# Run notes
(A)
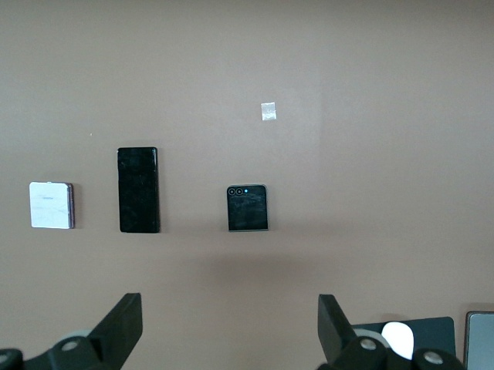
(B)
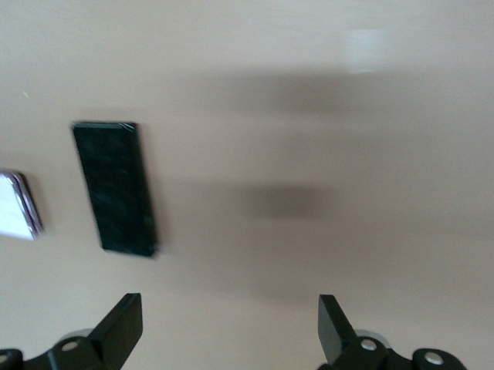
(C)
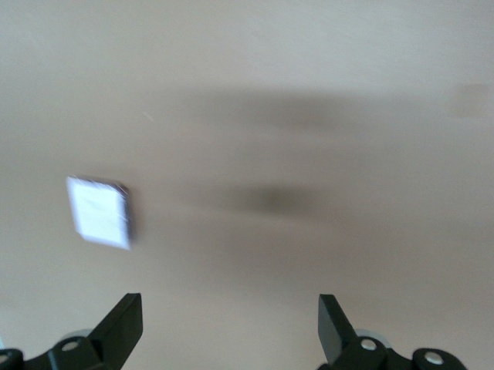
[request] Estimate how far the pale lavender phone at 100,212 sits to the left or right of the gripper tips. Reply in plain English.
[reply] Best guess: 7.5 inches to the left.
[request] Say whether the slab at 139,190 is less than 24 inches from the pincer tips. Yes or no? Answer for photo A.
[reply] yes
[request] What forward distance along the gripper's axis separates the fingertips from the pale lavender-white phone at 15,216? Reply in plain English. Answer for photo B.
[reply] 8.4 inches from the fingertips.
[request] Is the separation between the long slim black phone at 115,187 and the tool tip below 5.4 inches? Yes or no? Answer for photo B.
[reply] no
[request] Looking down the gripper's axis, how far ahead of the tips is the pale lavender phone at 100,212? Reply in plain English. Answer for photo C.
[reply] 9.3 inches forward.
